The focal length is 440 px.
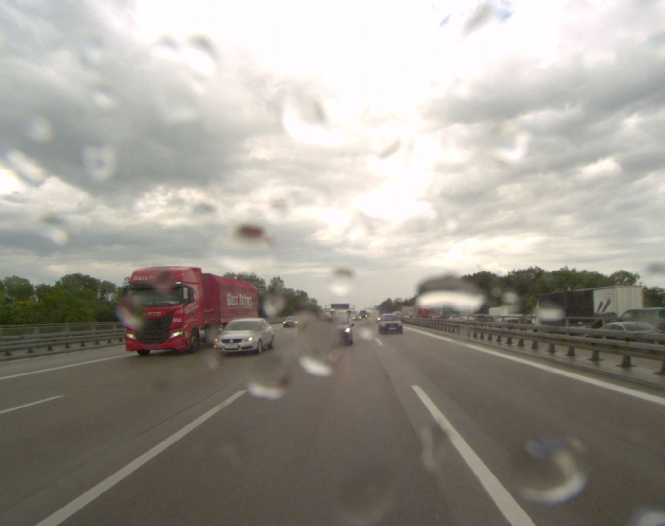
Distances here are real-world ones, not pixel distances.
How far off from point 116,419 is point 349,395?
13.6 ft

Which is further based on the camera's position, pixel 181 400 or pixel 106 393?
pixel 106 393

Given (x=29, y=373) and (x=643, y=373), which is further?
(x=29, y=373)

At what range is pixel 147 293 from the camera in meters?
20.6

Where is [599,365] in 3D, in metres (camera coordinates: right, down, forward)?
(6.91, 2.65, 10.76)

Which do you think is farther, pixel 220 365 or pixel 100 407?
pixel 220 365

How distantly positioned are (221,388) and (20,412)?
3.70 meters

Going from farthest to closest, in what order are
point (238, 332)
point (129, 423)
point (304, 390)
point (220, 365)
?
point (238, 332)
point (220, 365)
point (304, 390)
point (129, 423)

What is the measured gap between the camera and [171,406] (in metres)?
8.22

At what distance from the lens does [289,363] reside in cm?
1491

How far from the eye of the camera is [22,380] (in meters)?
13.1

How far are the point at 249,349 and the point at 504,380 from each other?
10.3 metres

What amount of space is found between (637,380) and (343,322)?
15.4 m

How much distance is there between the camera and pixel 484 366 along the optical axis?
12.4m

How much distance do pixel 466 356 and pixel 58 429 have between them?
12555mm

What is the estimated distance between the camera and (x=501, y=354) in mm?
15406

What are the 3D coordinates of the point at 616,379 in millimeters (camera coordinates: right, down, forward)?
(6284, 2557, 9146)

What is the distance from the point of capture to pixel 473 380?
10.1m

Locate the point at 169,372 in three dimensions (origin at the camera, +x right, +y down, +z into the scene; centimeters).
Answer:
(-492, 335, 1342)

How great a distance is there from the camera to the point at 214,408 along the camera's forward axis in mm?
7968

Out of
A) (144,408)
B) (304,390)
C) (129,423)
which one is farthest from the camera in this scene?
(304,390)

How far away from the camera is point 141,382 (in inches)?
455

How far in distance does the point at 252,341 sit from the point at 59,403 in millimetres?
9060
